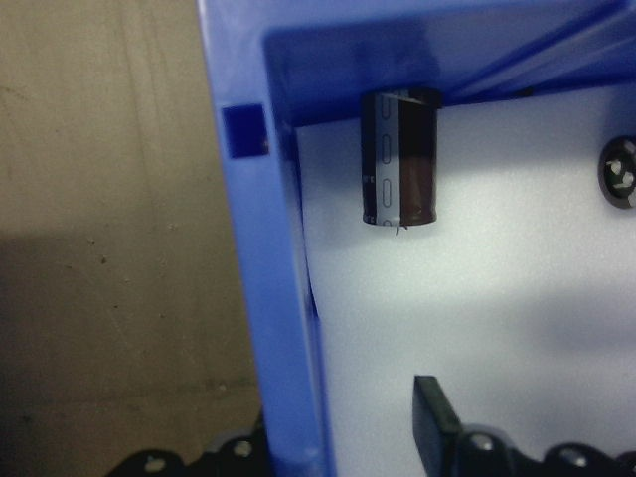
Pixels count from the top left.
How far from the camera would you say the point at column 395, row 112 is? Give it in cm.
About 16.4 cm.
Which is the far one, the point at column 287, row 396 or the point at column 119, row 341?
The point at column 119, row 341.
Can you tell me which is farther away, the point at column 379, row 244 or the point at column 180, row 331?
The point at column 180, row 331.
